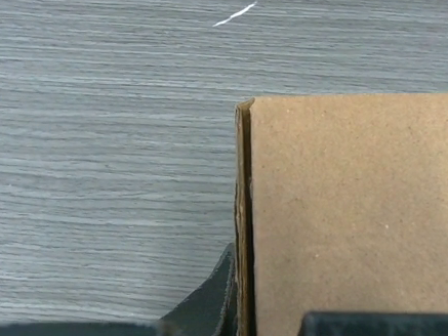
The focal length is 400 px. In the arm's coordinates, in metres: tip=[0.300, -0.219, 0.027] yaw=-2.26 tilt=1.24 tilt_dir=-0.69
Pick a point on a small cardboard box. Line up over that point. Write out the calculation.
Small cardboard box: at (404, 202)
Going straight down, the gripper lands at: (256, 259)
Gap right in the picture ~ 0.025 m
Gap up in the picture ~ -0.012 m, ignoring height (the point only appears above the landing spot because of the viewpoint)
Picture right, in the arm's axes = (cos(yaw), sin(yaw)) = (cos(-2.26), sin(-2.26)) = (-0.636, -0.772)
Picture up, in the arm's axes = (-sin(yaw), cos(yaw)) = (0.772, -0.636)
Move = gap right * picture right + gap up * picture up = 0.025 * (-0.636, -0.772) + (-0.012) * (0.772, -0.636) = (-0.025, -0.012) m
New position = tip + move = (0.300, -0.219) + (-0.025, -0.012) = (0.275, -0.231) m
Length of the move = sqrt((-0.025)**2 + (-0.012)**2) = 0.028 m
Already lined up (within 0.02 m)? 0.028 >= 0.02, so no
